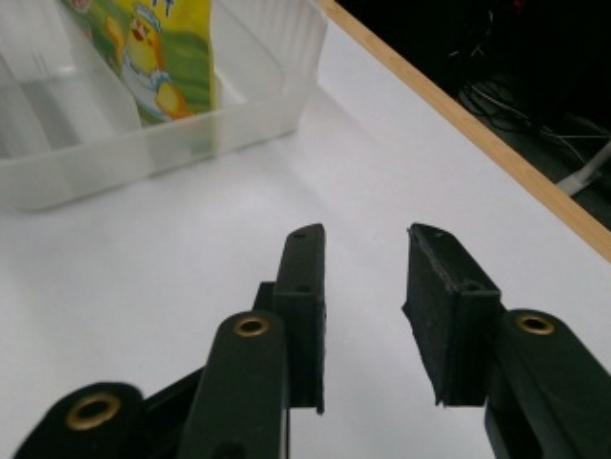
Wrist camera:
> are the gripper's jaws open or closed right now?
open
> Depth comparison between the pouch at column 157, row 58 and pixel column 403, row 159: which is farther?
pixel column 403, row 159
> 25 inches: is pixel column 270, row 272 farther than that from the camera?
No.
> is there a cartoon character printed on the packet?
yes, there's a yellow cartoon bird on it.
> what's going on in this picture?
a black gripper is held over a white tabletop, with a clear plastic bin holding a colorful packet behind it and some cables off to the side.
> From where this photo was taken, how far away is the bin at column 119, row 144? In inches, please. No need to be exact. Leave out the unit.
10
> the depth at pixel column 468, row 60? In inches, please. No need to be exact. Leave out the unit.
65
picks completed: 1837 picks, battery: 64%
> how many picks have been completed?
1837 picks have been completed.
